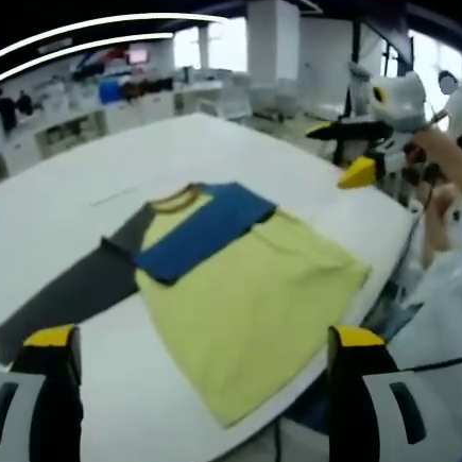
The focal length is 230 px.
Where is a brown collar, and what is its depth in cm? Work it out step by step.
Position in the image: (191, 195)
Edge pixels: (154, 211), (200, 190)
Size in pixels = sqrt((200 - 154)**2 + (211 - 190)**2) = 51 px
Physical size ~ 12.1 cm
Distance = focal length * physical size / size in pixels = 230 * 12.1 / 51 = 54.6 cm
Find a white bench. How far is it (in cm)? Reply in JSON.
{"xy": [13, 240], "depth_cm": 43.9}
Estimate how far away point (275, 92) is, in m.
2.92
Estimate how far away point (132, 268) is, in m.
0.37
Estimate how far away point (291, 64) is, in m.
3.06
